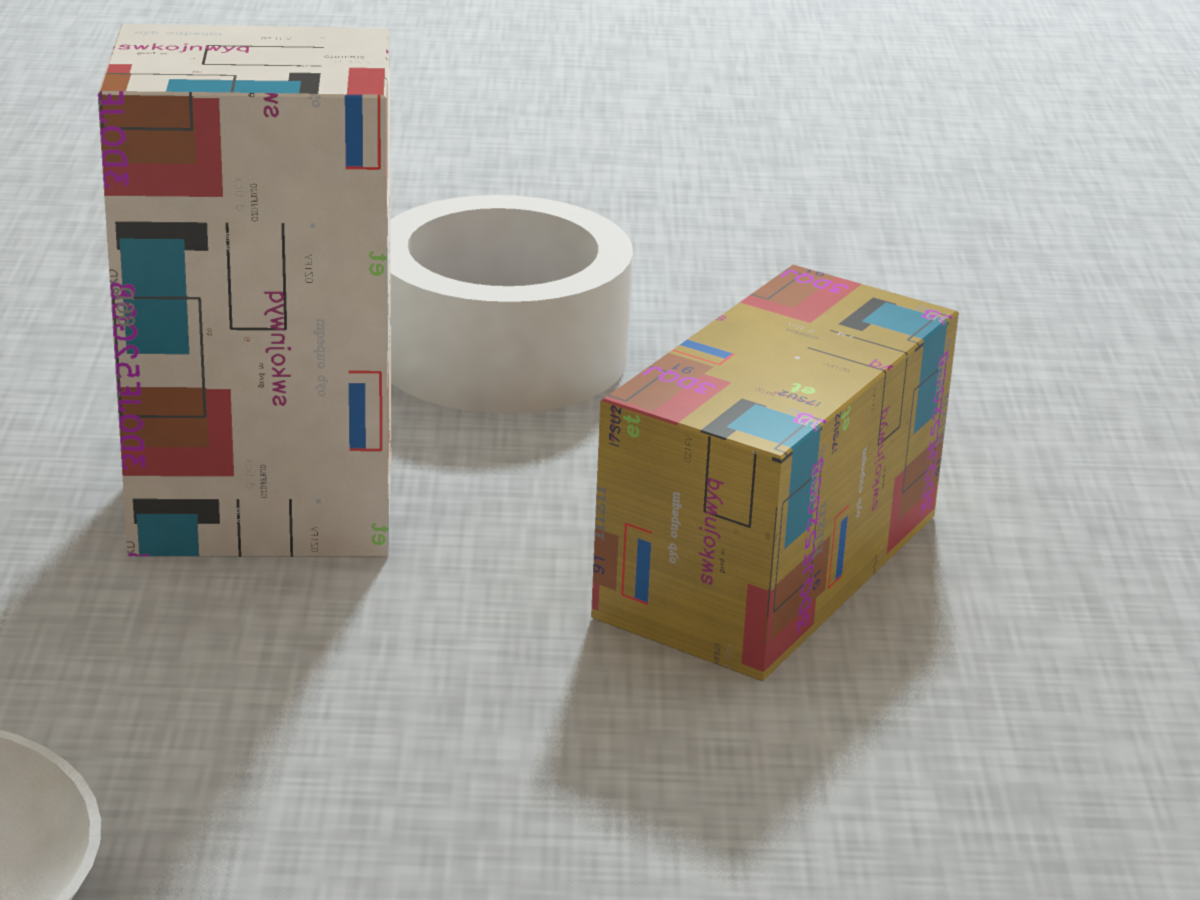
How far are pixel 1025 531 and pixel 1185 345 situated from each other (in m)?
0.183

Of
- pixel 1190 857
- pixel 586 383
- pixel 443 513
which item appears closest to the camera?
pixel 1190 857

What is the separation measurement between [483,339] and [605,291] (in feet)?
0.170

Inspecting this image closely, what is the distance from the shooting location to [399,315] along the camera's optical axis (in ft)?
3.107

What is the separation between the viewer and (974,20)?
1385 millimetres

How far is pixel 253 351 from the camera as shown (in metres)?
0.809

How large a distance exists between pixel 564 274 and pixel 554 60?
323mm

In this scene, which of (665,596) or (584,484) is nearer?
(665,596)

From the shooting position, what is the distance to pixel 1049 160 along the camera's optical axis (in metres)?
1.202

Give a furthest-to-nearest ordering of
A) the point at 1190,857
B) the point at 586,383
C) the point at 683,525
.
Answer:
the point at 586,383 → the point at 683,525 → the point at 1190,857

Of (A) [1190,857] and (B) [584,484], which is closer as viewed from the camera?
(A) [1190,857]

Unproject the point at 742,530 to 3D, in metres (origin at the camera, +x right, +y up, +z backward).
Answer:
(0.045, -0.025, -0.771)

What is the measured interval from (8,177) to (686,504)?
48.8cm

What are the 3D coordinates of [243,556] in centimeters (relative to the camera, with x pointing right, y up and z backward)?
(-12.4, -3.7, -84.7)

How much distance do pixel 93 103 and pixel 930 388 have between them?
1.791ft

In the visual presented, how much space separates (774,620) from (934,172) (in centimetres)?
45.3

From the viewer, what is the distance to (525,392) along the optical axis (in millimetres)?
945

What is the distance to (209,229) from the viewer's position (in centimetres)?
78.7

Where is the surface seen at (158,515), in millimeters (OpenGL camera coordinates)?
(-151, -22, -837)

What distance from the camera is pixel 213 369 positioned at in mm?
811

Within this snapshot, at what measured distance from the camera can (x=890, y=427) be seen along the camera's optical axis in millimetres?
824

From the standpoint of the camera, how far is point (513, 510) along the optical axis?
883 mm
